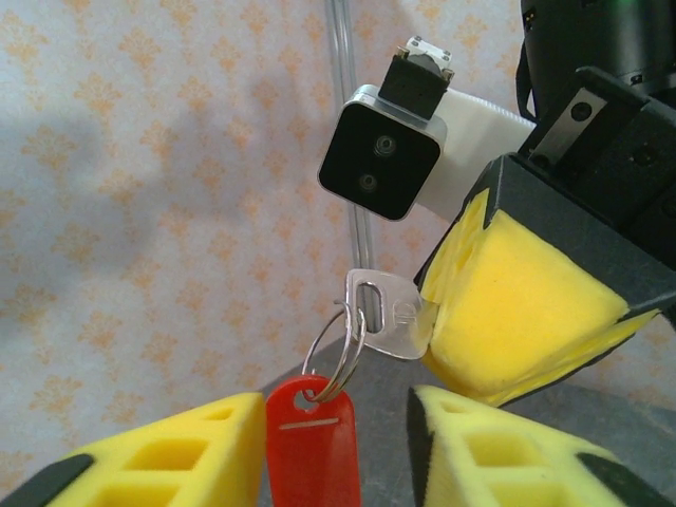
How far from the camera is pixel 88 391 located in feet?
1.85

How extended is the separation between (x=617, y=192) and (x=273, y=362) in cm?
75.2

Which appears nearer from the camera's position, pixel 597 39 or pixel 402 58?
pixel 402 58

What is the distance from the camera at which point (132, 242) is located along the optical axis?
59.5 centimetres

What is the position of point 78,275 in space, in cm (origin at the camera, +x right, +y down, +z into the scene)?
(-33.7, 2.7, 54.6)

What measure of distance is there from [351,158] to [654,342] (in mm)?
712

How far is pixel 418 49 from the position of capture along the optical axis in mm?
164

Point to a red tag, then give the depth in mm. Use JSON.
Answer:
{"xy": [313, 445], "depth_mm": 94}

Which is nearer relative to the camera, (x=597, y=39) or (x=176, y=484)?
(x=176, y=484)

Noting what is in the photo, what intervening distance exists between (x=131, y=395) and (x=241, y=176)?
0.39 metres

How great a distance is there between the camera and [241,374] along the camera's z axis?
2.481 feet

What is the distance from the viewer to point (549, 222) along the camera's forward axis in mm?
103

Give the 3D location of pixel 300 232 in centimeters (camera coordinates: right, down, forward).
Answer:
(-6.5, -4.3, 83.8)

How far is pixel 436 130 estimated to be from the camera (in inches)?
6.19

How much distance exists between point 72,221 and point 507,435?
1.961ft

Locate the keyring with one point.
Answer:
(336, 364)

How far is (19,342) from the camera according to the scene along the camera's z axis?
1.648 feet

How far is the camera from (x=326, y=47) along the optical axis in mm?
843

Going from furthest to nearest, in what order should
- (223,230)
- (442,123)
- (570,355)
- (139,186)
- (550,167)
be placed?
(223,230) → (139,186) → (442,123) → (550,167) → (570,355)
